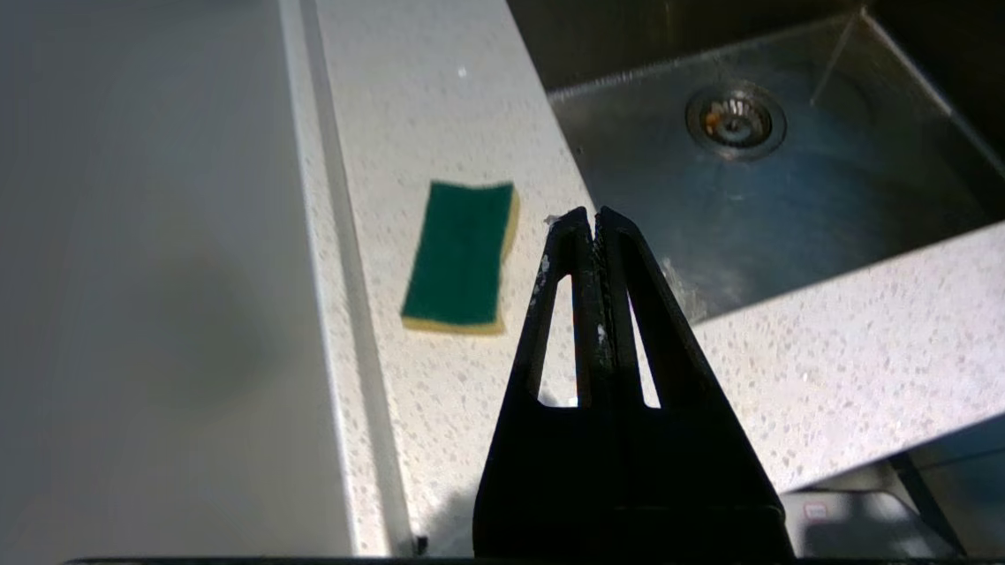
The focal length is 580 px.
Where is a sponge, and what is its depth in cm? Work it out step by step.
Position in the image: (450, 305)
Opposite edges: (417, 250), (501, 260)
Size in the image = sqrt((501 - 417)^2 + (260 - 250)^2) = 85 px
True size ≈ 5.4 cm
Distance from the camera = focal length * true size / size in the image = 580 * 5.4 / 85 = 36.8 cm
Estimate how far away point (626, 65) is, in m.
0.680
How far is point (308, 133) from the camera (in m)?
0.358
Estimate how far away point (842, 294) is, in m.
0.339
